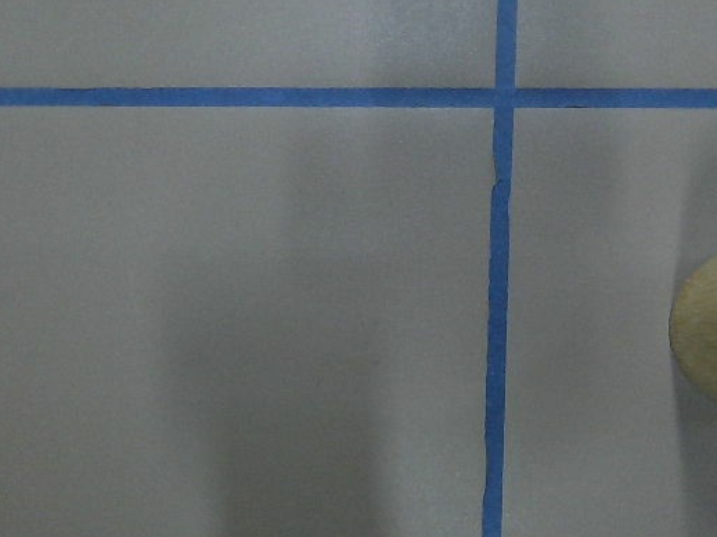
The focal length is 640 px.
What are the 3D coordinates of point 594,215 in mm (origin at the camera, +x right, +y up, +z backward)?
(121, 27, -322)

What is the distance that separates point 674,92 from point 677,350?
0.428 feet

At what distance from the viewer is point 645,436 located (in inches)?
12.57

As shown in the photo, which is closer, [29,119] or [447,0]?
[447,0]

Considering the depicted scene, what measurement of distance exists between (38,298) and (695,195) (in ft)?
1.152

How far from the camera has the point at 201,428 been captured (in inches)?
13.65

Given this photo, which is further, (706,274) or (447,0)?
(447,0)

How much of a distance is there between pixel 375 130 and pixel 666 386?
7.85 inches

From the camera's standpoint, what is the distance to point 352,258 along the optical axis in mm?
337

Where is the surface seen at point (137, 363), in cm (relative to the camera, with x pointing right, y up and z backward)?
(-11.9, -5.1, -35.1)

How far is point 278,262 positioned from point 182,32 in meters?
0.133

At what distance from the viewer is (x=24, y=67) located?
0.359 metres

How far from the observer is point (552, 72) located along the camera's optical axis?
0.325 metres

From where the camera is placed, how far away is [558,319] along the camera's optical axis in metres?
0.325

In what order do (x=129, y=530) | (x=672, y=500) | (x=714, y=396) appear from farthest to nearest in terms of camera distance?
(x=129, y=530) → (x=672, y=500) → (x=714, y=396)

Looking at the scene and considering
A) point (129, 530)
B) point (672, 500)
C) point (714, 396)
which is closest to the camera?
point (714, 396)

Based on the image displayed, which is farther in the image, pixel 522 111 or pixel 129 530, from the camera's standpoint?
pixel 129 530

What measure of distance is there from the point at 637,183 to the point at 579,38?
0.262 ft

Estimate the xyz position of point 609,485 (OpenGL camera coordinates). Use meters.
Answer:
(0.129, -0.112, -0.321)

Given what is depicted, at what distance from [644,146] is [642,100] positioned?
0.076ft

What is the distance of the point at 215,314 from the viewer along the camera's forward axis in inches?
13.63

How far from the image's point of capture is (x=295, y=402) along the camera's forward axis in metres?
0.341

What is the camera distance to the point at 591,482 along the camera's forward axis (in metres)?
0.322
